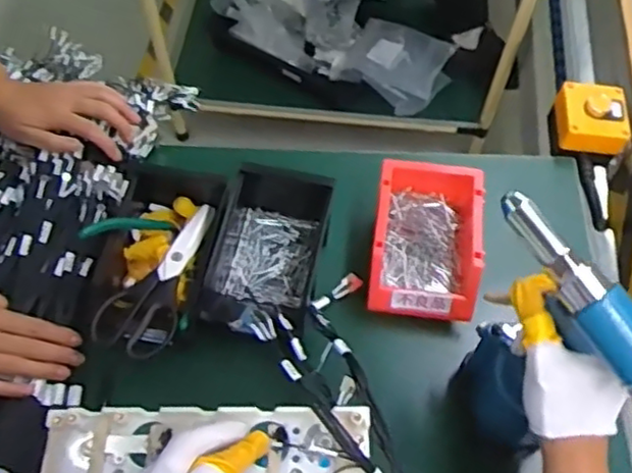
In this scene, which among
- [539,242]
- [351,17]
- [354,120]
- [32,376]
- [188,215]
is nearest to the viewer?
[539,242]

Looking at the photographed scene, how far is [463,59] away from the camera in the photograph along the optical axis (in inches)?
68.50

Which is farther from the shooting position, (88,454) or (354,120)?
(354,120)

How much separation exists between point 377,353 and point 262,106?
146.4 cm

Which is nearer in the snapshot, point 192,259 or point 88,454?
point 88,454

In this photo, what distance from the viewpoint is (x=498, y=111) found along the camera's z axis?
1657 millimetres

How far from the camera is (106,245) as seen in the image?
2.263 feet

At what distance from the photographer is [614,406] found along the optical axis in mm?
473

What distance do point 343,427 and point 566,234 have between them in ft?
1.378

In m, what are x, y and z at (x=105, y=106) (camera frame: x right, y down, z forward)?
(-0.248, -0.153, 0.781)

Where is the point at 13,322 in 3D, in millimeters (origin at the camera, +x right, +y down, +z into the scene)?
(-299, 85, 655)

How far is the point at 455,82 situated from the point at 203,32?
0.736 metres

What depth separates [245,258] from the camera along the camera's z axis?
2.445 ft

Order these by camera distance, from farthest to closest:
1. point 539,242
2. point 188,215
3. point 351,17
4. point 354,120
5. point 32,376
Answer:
1. point 354,120
2. point 351,17
3. point 188,215
4. point 32,376
5. point 539,242

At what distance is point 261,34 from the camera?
1.742m

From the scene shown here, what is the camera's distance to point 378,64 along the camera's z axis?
5.466 ft

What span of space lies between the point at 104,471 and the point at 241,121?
5.310 feet

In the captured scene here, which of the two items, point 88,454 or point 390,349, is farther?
point 390,349

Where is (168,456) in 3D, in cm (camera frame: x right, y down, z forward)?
(-9.8, 14.6, 44.0)

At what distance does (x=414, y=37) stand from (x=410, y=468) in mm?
1337

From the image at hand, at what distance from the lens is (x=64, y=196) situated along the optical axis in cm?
74.1

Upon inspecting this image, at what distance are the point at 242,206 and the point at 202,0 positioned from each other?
51.26 inches

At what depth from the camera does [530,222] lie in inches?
17.61
